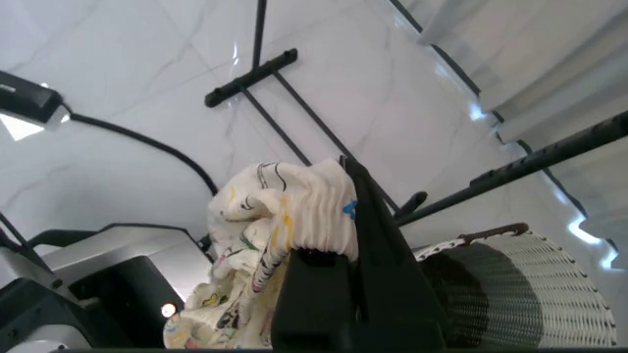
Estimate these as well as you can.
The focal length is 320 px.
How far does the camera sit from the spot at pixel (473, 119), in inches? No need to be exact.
53 inches.
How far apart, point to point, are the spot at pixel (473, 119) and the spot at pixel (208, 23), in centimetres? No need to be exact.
114 centimetres.
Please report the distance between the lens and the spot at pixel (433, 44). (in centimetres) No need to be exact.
139 centimetres.
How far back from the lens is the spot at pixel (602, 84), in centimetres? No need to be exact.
97 centimetres.
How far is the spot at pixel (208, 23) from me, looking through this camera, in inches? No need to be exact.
47 inches.
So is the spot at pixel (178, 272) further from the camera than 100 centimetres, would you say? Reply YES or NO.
NO.
